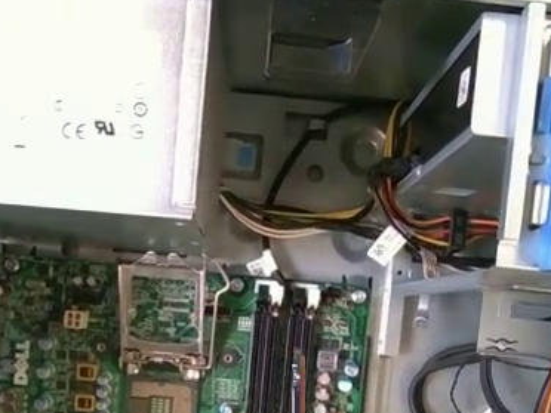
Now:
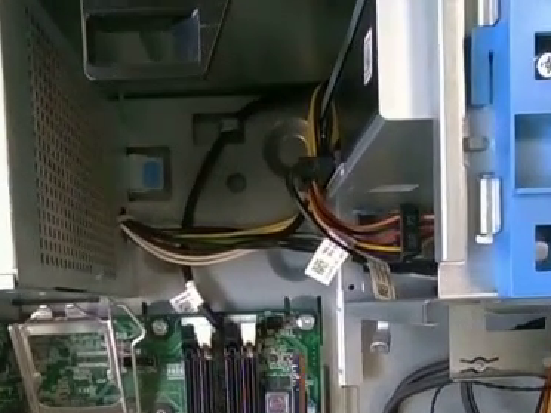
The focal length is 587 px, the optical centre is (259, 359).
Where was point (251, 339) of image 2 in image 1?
[314, 303]
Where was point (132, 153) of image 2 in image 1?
[230, 137]
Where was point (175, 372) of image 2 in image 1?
[244, 324]
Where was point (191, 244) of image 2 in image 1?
[274, 219]
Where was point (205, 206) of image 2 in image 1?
[286, 189]
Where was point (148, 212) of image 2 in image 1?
[239, 188]
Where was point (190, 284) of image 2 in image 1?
[267, 252]
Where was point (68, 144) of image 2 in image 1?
[214, 121]
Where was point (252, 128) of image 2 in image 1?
[334, 129]
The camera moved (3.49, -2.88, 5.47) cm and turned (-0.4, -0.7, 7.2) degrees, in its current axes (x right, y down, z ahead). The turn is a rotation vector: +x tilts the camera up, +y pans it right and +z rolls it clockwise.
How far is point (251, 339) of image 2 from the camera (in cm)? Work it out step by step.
Match in image 1: (314, 303)
Lens distortion: small
With the camera's turn undone = (314, 303) rotated by (0.4, 0.7, -7.2) degrees = (314, 292)
Parallax in x = 314 - 251 = 63 px
Pixels from centre = 314 - 259 = 55 px
Depth = (focal length × move right - pixels from centre × move ahead) / parallax = (587 × 3.49 - 55 × 5.47) / 63 = (2048.63 - 300.85) / 63 = 1747.78 / 63 = 27.7 cm
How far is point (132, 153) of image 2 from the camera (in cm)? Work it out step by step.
Match in image 1: (230, 137)
Lens distortion: small
With the camera's turn undone = (230, 137) rotated by (0.4, 0.7, -7.2) degrees = (209, 137)
Parallax in x = 209 - 132 = 77 px
Pixels from centre = 209 - 259 = -50 px
Depth = (focal length × move right - pixels from centre × move ahead) / parallax = (587 × 3.49 - (-50) × 5.47) / 77 = (2048.63 - (-273.5)) / 77 = 2322.13 / 77 = 30.2 cm
